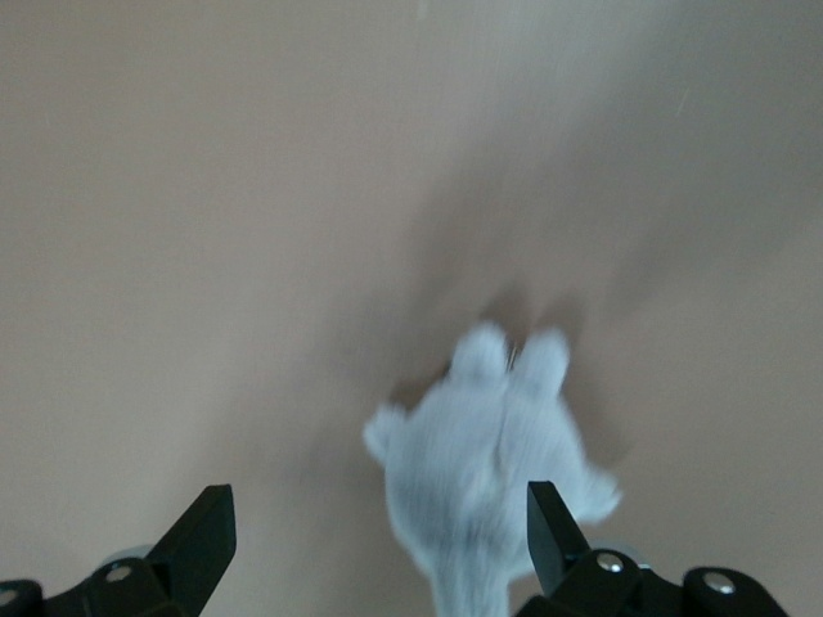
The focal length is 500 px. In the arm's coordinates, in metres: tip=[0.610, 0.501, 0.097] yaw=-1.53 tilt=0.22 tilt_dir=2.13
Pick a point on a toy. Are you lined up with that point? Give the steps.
Toy: pixel (482, 463)
Going straight down, the gripper lands at: (423, 393)
Error right in the picture ≈ 0.031 m
Error up in the picture ≈ -0.020 m
Picture right, in the arm's axes = (cos(yaw), sin(yaw)) = (cos(-1.53), sin(-1.53)) = (0.041, -0.999)
Picture up, in the arm's axes = (-sin(yaw), cos(yaw)) = (0.999, 0.041)
Move = error right × picture right + error up × picture up = 0.031 × (0.041, -0.999) + (-0.020) × (0.999, 0.041) = (-0.019, -0.032) m
Goal = tip + move = (0.610, 0.501) + (-0.019, -0.032) = (0.591, 0.469) m
Length of the move = √((-0.019)² + (-0.032)²) = 0.037 m
Lined up (within 0.02 m)? 0.037 ≥ 0.02, so no
